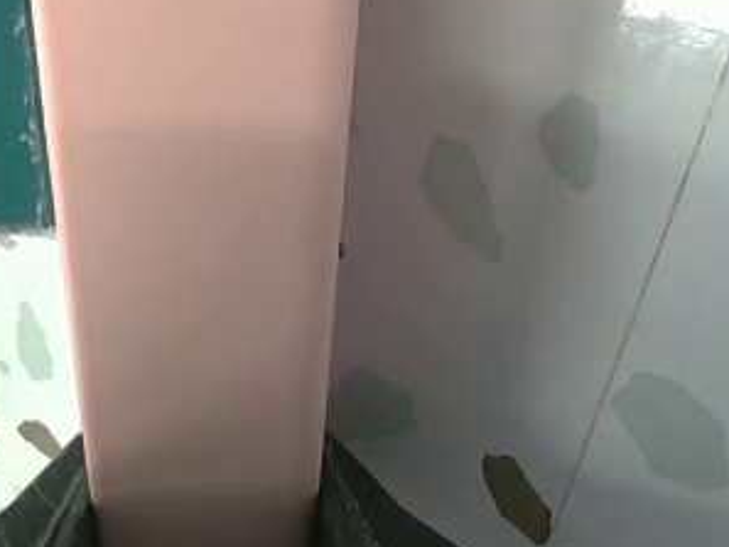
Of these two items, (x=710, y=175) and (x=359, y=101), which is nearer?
(x=710, y=175)

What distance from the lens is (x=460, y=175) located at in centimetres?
11.8

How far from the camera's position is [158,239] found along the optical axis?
0.091 metres

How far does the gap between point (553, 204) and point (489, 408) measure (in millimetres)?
31

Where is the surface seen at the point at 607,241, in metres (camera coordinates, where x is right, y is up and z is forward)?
(0.026, 0.003, 0.109)

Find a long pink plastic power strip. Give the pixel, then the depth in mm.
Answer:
(190, 175), 88 mm

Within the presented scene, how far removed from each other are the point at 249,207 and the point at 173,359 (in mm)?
19

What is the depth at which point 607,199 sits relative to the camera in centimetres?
10.7

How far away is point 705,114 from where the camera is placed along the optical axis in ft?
0.321

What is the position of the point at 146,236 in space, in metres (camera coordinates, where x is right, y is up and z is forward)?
(-0.021, 0.004, 0.091)

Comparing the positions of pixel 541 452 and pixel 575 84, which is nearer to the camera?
pixel 575 84

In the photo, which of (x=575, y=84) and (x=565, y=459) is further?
(x=565, y=459)

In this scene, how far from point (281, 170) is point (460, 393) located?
0.053 metres

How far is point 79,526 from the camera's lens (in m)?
0.102

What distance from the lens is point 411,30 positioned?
0.114 meters

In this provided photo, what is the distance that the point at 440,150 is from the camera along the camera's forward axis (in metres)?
0.118

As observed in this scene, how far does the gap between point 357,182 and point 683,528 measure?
58 mm

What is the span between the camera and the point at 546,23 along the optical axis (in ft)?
0.340
